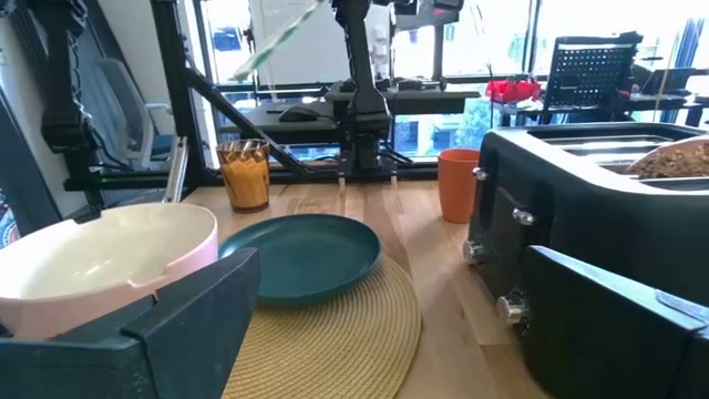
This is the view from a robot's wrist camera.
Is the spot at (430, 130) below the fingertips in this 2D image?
No

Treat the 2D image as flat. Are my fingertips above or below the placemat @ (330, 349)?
Above

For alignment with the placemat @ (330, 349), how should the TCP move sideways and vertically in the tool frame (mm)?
Left: 39 mm, down: 179 mm

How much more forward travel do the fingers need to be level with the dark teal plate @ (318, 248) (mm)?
329 mm

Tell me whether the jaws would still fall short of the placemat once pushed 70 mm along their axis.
Yes

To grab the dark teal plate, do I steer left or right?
Left

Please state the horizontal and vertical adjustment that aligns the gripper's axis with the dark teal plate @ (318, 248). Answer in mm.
Left: 69 mm, down: 170 mm

